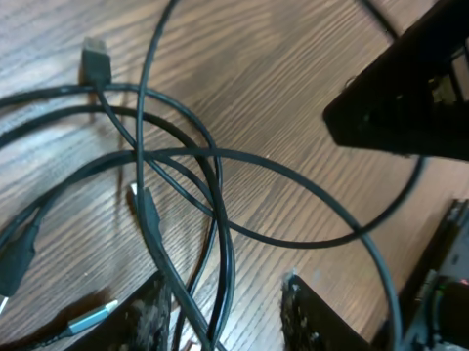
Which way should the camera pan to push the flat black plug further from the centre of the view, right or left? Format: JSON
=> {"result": "right"}
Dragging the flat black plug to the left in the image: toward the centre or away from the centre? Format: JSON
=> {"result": "away from the centre"}
